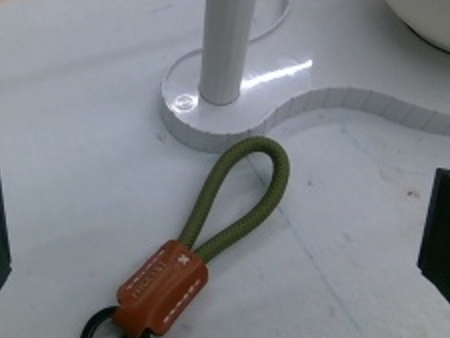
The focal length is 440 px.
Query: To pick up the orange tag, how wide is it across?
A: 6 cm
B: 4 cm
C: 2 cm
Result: C
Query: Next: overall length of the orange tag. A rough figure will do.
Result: 4 cm
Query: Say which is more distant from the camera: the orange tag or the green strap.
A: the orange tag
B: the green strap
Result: B
